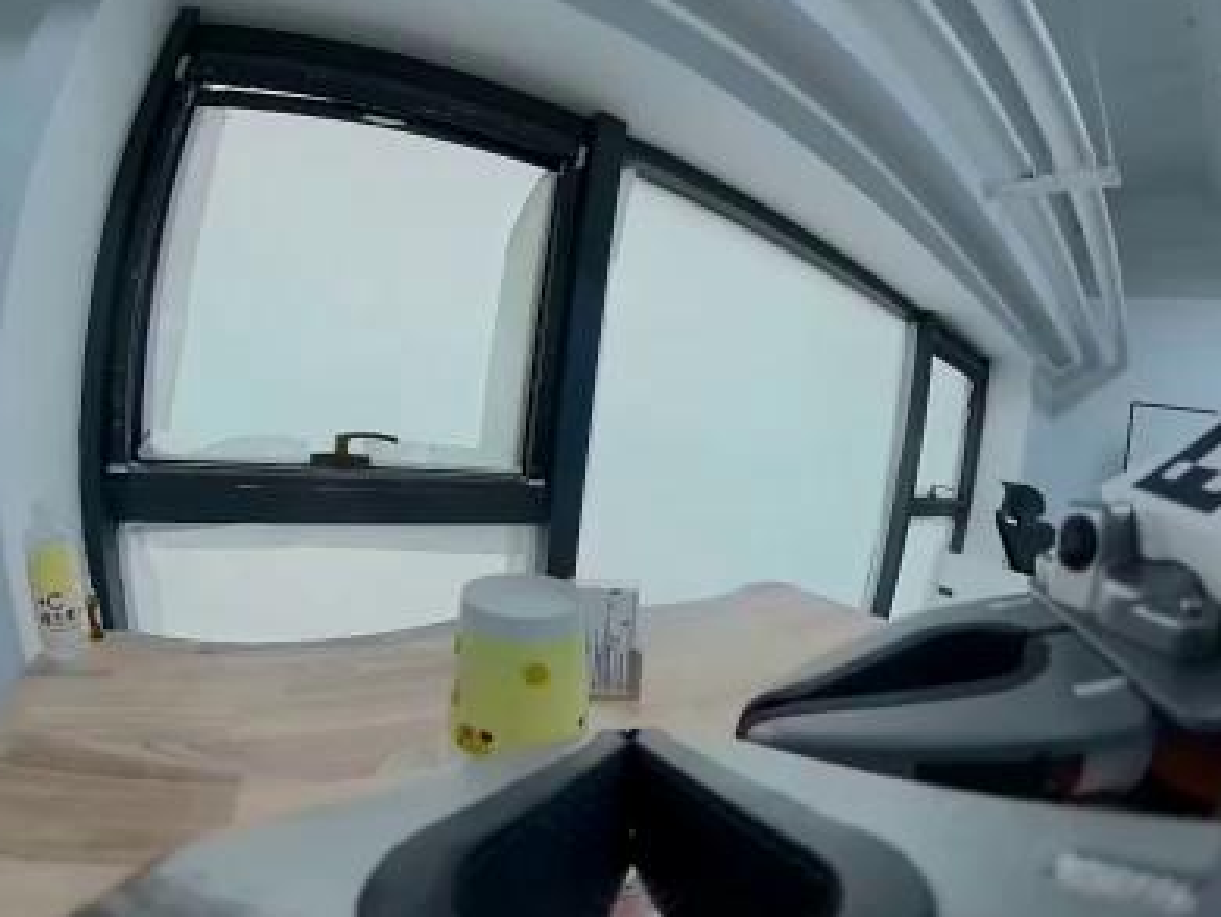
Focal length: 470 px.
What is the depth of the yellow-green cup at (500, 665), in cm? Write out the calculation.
Real size ≈ 5.3 cm
Endpoints: (455, 665), (583, 665)
Apparent size = 583 − 455 = 128 px
Depth = focal length × real size / apparent size = 470 × 5.3 / 128 = 19.5 cm
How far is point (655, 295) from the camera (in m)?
1.148
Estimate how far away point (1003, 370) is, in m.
2.152
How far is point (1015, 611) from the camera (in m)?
0.132
